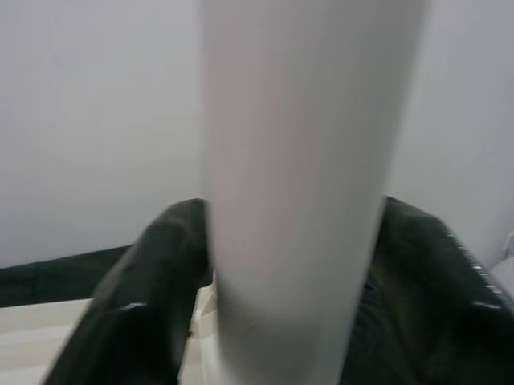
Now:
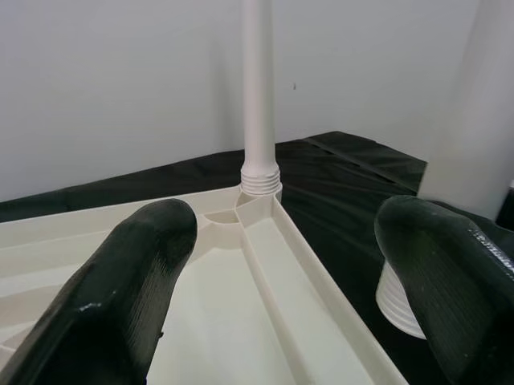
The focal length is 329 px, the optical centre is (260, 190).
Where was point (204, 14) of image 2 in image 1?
[173, 122]
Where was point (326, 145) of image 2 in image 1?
hidden
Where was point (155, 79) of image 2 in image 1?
[117, 180]
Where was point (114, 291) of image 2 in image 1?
on the gripper
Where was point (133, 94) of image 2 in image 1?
[92, 193]
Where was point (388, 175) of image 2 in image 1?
hidden
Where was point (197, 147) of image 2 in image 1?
hidden
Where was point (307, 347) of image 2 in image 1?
out of view
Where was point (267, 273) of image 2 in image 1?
out of view
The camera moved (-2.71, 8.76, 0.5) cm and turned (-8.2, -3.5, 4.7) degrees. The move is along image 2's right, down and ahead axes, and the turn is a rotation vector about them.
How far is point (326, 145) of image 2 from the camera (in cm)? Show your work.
Match in image 1: hidden, so can't triangulate
Estimated depth ≈ 62.1 cm
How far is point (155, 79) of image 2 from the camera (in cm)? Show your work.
Match in image 1: (117, 180)
Lens distortion: small
With the camera's turn undone = (117, 180) rotated by (8.2, 3.5, -4.7) degrees = (137, 144)
Parallax in y = 144 - 79 = 65 px
Pixels from centre = 144 - 190 = -46 px
Depth = (focal length × move down - pixels from centre × move ahead) / parallax = (329 × 8.76 - (-46) × 0.5) / 65 = (2882.04 - (-23)) / 65 = 2905.04 / 65 = 44.7 cm
